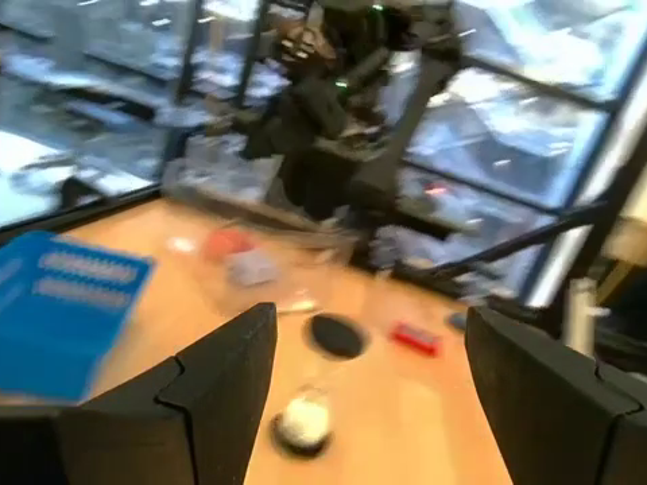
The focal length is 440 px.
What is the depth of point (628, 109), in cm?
289.9
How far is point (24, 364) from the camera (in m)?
0.28
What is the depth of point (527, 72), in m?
3.01
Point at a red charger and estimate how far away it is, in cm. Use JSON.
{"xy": [419, 338], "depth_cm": 55.2}
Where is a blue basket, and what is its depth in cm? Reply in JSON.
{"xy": [23, 318], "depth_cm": 36.1}
